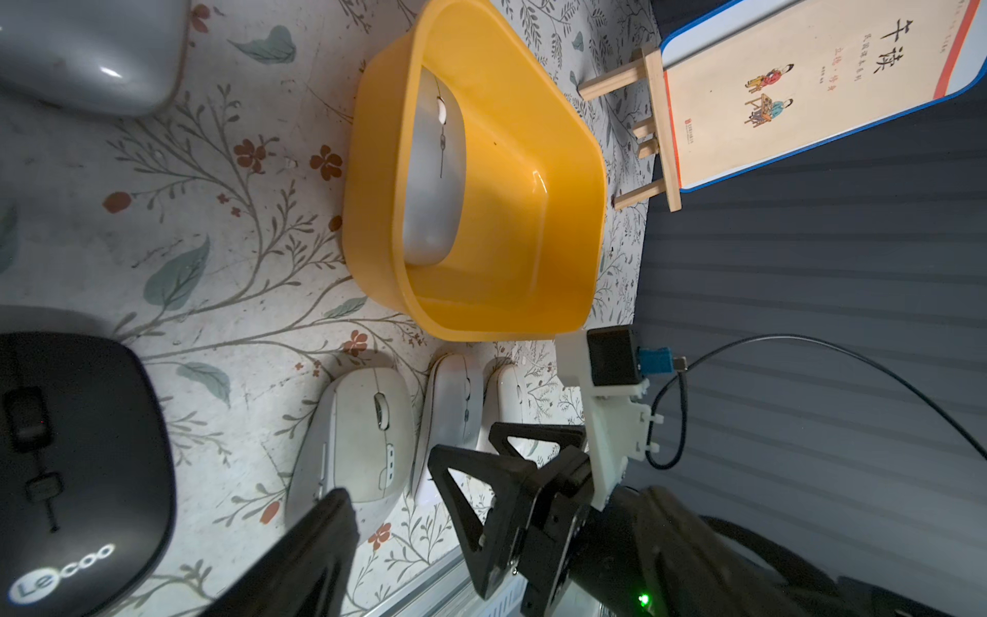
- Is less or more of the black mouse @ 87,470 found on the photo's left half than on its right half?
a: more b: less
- a
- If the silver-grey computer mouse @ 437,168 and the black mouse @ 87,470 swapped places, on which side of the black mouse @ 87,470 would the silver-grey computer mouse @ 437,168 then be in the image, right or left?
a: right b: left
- b
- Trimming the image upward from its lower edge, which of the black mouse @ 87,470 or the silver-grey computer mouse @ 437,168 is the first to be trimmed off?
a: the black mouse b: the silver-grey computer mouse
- a
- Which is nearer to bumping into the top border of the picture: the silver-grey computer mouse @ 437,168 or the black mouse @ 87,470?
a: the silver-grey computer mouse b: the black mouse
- a
